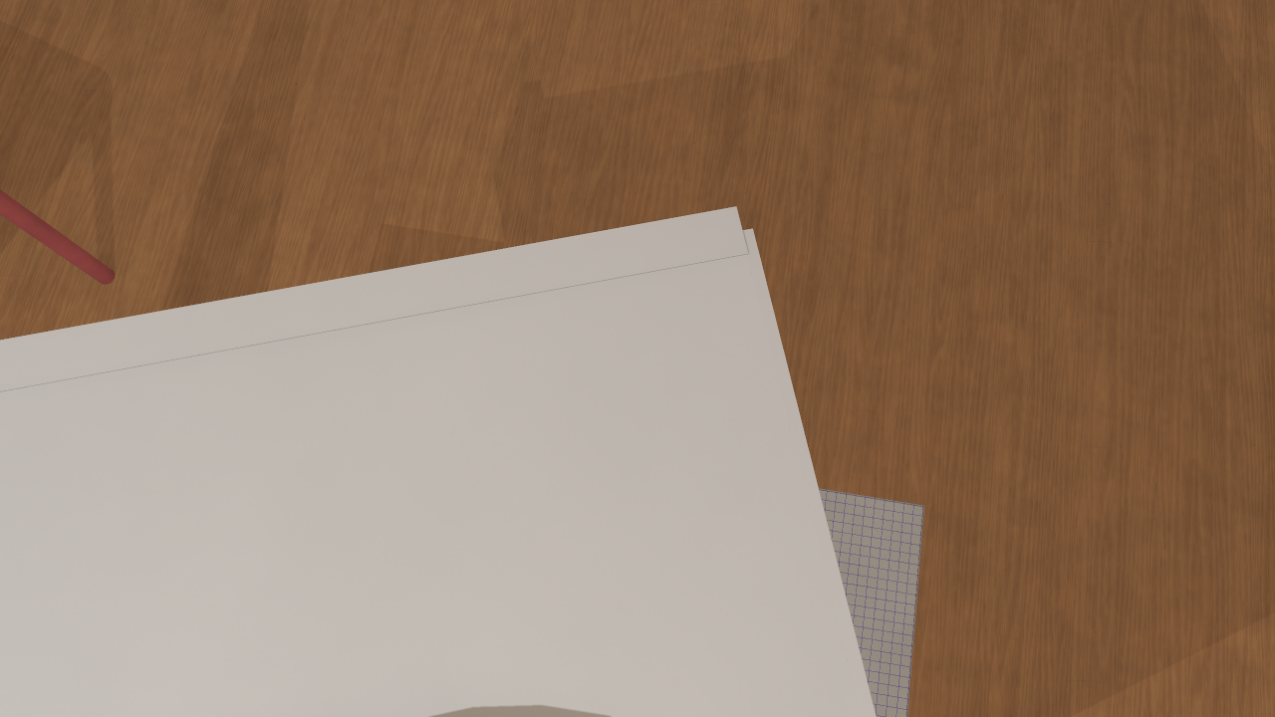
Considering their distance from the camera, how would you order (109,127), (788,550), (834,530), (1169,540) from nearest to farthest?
(788,550) < (834,530) < (1169,540) < (109,127)

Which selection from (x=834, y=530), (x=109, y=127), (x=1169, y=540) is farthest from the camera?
(x=109, y=127)

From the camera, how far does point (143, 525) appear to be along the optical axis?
0.28 m

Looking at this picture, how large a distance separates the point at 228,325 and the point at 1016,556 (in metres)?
1.42

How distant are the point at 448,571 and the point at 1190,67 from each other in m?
1.88

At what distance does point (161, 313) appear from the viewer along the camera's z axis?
29.9 centimetres

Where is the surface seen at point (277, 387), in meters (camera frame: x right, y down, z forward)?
(-0.109, 0.009, 0.292)

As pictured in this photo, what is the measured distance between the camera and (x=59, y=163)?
167.2cm

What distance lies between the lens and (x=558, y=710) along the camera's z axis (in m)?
0.27

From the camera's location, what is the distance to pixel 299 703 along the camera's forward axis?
0.876ft

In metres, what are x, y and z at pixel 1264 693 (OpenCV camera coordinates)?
(0.926, 0.495, 1.430)

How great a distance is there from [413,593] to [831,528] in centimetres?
58.7

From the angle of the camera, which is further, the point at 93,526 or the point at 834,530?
the point at 834,530

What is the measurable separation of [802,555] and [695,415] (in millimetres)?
51

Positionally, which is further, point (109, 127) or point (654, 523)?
point (109, 127)

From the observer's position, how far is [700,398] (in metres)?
0.29

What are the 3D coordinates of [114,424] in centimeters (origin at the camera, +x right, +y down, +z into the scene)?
(-15.6, 2.0, 28.9)

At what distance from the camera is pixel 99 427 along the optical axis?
0.29 metres

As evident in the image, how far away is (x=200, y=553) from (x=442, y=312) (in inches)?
3.87

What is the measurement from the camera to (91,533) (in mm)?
280

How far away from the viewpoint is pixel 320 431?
0.947ft

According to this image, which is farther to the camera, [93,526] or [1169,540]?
[1169,540]

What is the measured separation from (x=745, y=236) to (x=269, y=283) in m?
1.46
